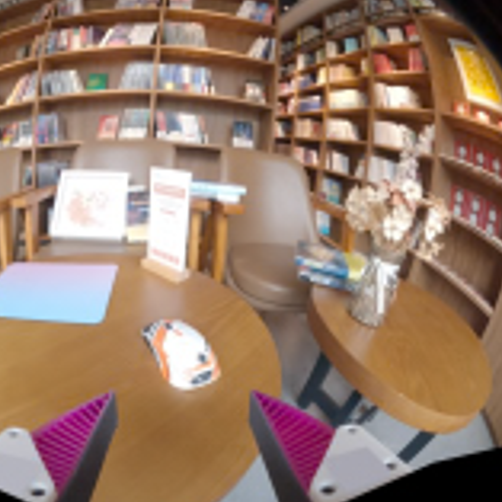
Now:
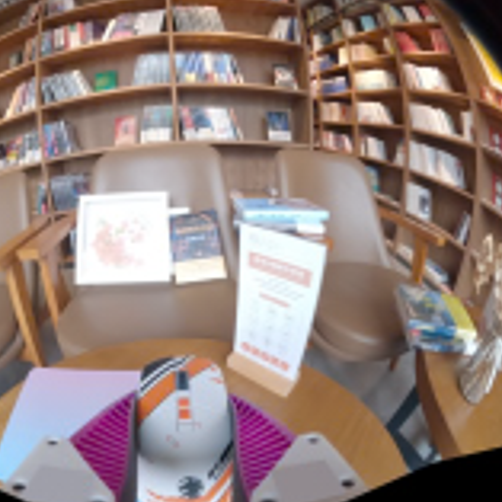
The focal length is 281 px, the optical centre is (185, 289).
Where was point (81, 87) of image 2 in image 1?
[75, 86]
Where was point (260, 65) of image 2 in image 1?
[235, 80]
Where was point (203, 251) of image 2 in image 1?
hidden
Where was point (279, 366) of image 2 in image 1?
[173, 261]
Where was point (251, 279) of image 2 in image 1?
[155, 201]
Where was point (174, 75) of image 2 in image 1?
[155, 82]
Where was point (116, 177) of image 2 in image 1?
[91, 159]
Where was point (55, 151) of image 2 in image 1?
[45, 140]
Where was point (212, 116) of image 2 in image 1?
[183, 122]
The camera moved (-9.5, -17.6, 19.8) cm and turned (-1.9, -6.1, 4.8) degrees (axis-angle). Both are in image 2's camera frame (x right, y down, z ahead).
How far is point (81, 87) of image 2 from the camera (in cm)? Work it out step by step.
Match in image 1: (75, 86)
Lens distortion: too large to triangulate
Depth by eye ≈ 127.5 cm
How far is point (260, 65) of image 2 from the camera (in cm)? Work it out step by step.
Match in image 1: (235, 80)
Lens distortion: too large to triangulate
Depth by eye ≈ 142.9 cm
